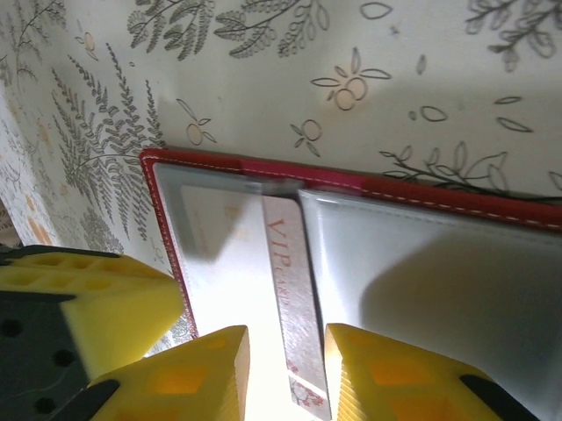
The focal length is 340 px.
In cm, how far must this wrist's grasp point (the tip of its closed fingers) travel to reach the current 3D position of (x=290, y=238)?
2.9

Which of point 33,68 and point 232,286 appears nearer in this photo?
point 232,286

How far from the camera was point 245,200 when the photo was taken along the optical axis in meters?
0.112

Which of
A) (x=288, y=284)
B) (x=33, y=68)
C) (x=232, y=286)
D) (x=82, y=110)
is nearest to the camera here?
(x=288, y=284)

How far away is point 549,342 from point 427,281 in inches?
1.00

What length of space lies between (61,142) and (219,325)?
163 mm

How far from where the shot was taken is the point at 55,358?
0.351ft

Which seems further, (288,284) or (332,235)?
(288,284)

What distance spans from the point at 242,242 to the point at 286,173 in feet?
0.117

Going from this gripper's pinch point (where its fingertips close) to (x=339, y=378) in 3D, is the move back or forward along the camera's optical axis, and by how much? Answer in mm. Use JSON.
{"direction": "back", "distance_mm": 18}

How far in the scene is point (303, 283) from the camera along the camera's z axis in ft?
0.357

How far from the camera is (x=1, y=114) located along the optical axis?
297 millimetres

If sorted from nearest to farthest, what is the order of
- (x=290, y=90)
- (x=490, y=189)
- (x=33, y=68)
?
1. (x=490, y=189)
2. (x=290, y=90)
3. (x=33, y=68)

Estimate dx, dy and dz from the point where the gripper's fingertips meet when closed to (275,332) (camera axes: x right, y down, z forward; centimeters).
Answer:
(-0.4, 1.2, 3.8)

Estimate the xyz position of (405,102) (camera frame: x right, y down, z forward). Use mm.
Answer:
(25, -22, 71)

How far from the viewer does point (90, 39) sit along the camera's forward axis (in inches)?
5.77

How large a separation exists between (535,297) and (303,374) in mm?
87

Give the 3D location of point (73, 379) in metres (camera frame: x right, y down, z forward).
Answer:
(-0.067, 0.054, 0.109)

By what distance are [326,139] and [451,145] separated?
0.030 meters

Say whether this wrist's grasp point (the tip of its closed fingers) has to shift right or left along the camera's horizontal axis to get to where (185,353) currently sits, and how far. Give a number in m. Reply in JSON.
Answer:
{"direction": "left", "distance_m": 0.022}

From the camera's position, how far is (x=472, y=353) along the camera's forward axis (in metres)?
0.080

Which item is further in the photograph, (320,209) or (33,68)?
(33,68)

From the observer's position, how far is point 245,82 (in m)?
0.098

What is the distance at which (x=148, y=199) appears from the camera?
0.552 feet

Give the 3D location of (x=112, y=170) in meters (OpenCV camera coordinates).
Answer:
(-0.092, -0.021, 0.184)

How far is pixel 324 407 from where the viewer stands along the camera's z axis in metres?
0.132

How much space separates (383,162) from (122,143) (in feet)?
0.437
